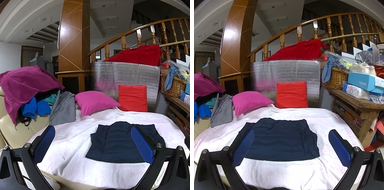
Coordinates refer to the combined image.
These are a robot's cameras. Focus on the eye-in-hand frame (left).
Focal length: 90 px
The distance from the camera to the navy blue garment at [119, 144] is 419 millimetres.
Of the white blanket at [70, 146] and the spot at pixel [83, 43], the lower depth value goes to the white blanket at [70, 146].
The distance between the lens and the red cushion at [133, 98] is 1070 millimetres.
